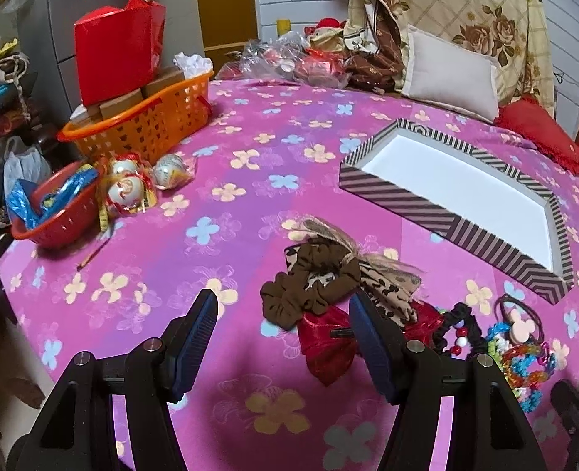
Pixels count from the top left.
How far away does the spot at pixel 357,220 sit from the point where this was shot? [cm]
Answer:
approximately 27.3 centimeters
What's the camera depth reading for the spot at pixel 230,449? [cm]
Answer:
approximately 12.4 centimeters
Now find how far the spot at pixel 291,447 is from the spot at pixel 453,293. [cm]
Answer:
approximately 19.0 centimeters
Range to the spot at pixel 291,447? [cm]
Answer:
approximately 12.7 centimeters
